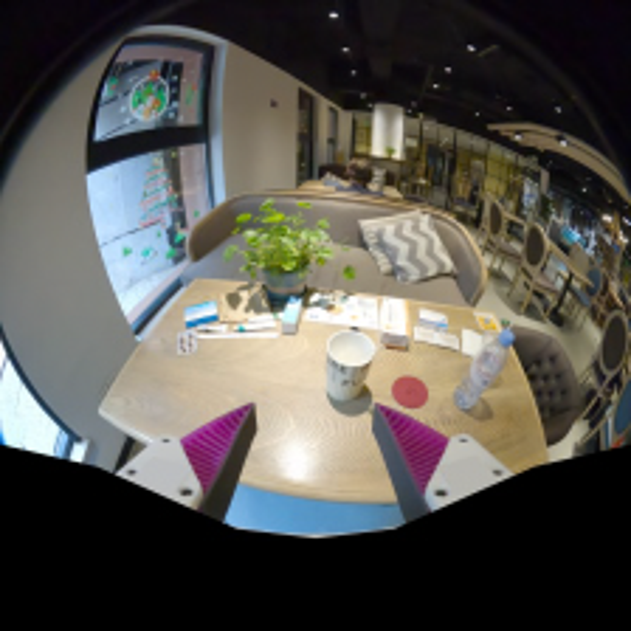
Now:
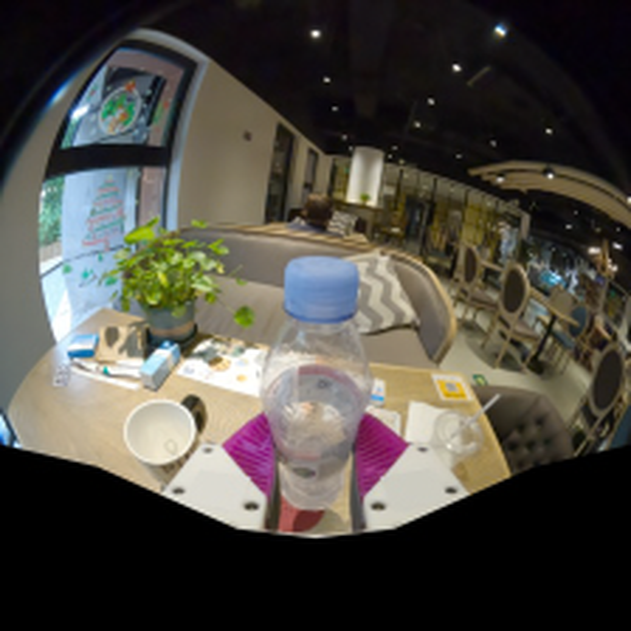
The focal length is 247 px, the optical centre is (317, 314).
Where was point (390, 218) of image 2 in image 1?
[414, 169]
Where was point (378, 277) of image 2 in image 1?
[422, 234]
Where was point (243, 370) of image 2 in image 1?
[353, 311]
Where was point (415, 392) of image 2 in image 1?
[464, 323]
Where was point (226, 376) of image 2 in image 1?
[343, 317]
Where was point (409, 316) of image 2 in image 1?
[449, 267]
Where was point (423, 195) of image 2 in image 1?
[444, 145]
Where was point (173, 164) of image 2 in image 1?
[212, 140]
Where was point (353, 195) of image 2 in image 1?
[378, 149]
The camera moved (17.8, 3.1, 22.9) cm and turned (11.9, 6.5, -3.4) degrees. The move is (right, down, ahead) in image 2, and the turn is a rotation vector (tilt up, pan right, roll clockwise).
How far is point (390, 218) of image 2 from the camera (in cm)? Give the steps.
In image 1: (414, 169)
Lens distortion: too large to triangulate
Estimated depth ≈ 551.1 cm
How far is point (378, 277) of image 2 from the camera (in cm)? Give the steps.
In image 1: (422, 234)
Lens distortion: too large to triangulate
Estimated depth ≈ 123.2 cm
